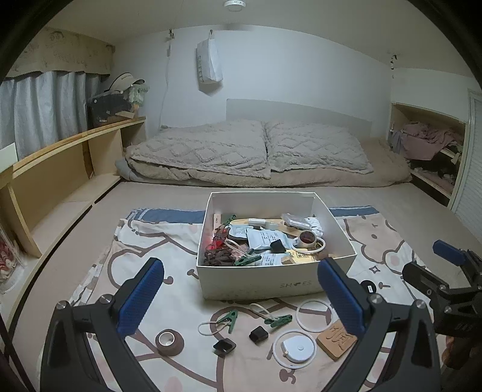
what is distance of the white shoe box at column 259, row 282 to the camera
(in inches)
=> 12.2 in
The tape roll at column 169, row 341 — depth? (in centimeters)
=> 22.6 cm
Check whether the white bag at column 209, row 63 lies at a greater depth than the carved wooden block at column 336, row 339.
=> Yes
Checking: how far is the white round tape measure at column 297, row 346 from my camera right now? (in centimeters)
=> 23.2 cm
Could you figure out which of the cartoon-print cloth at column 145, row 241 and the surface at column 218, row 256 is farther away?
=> The cartoon-print cloth at column 145, row 241
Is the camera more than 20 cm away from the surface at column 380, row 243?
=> Yes
